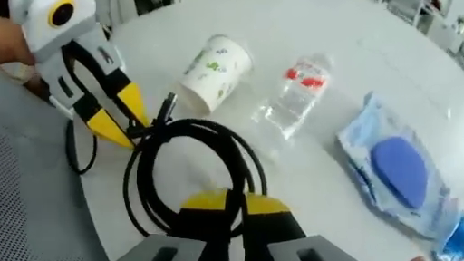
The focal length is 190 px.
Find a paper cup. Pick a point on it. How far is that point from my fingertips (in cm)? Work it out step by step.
Where the fingertips would meet: pixel (250, 185), depth ≈ 12.8 cm
Paper cup: pixel (223, 62), depth ≈ 21.0 cm
Ahead = object depth - fingertip depth = 21.0 - 12.8 = 8.2 cm
Right of the fingertips ≈ -2.3 cm
Down from the fingertips ≈ -10.4 cm
Straight-line distance = √(ahead² + right² + down²) = √(8.2² + (-2.3)² + (-10.4)²) = 13.4 cm
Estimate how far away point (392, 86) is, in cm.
27.2
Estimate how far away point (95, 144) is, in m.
0.200
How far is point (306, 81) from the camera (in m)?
0.195
